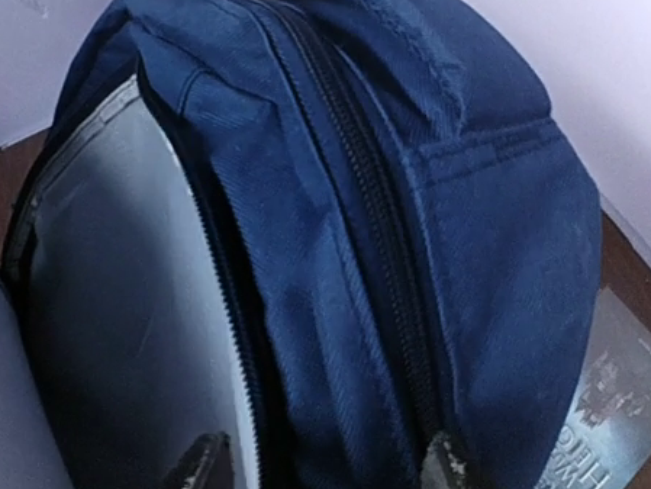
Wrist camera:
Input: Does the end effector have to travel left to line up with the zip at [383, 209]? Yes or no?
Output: no
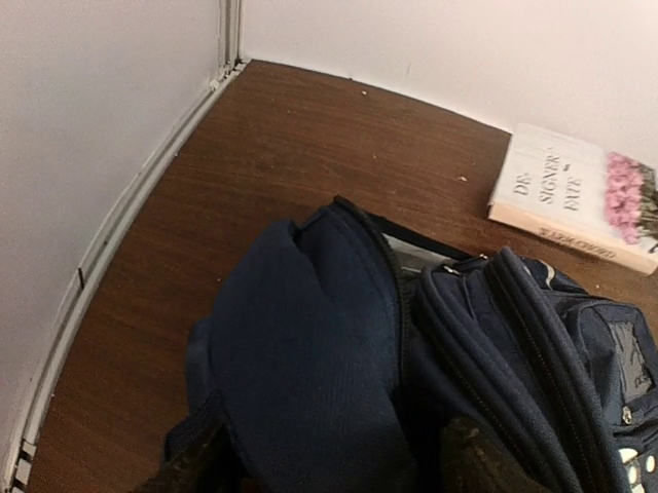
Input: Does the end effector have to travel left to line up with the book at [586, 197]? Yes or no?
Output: no
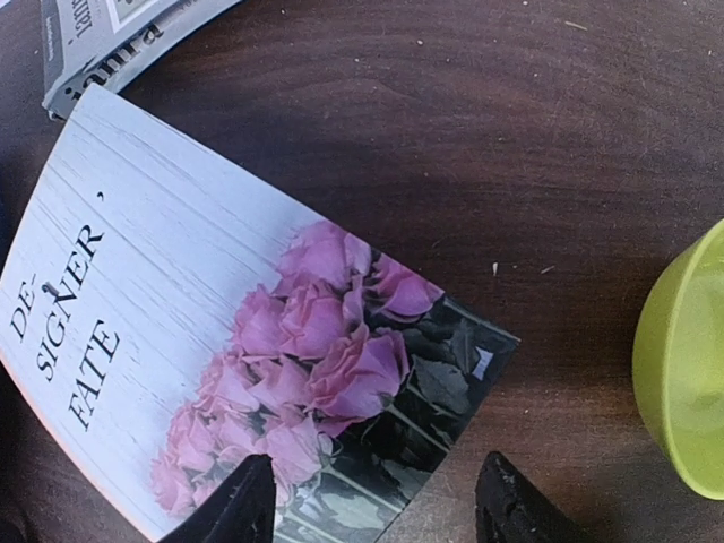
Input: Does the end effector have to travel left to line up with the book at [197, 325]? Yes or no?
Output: yes
